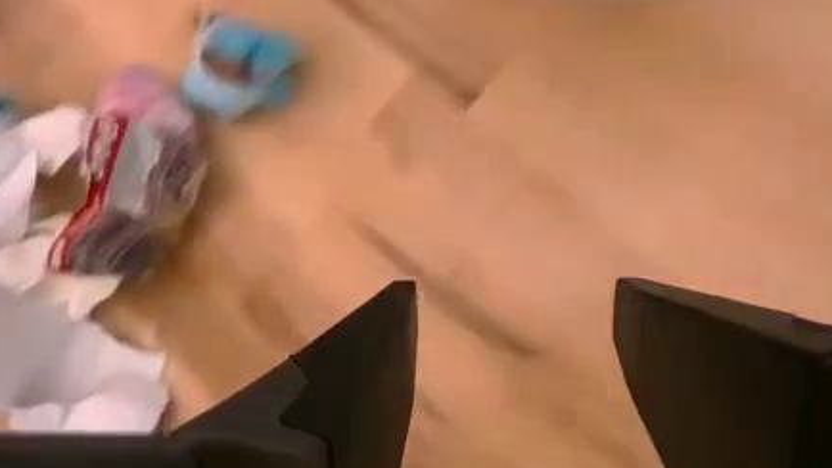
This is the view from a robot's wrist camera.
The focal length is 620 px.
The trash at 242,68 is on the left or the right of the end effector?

left

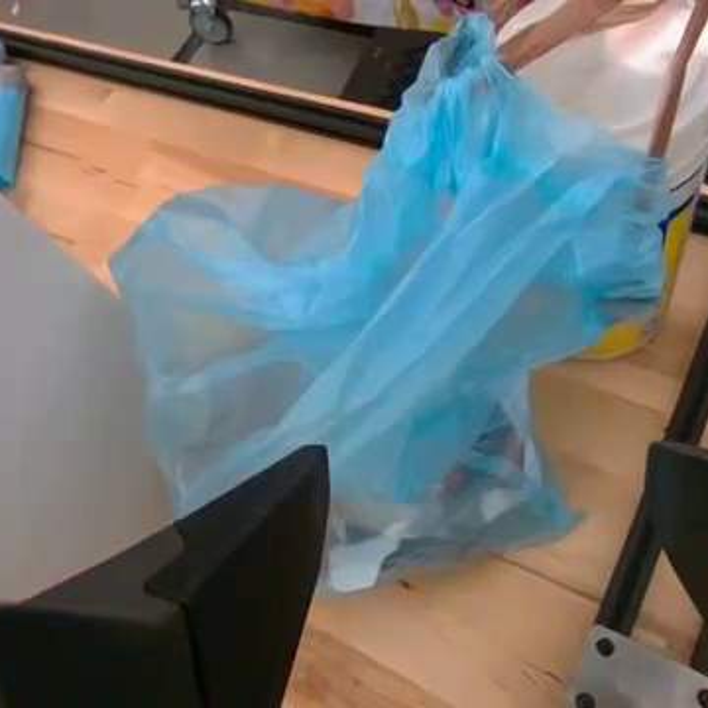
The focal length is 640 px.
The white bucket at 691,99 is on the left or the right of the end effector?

right

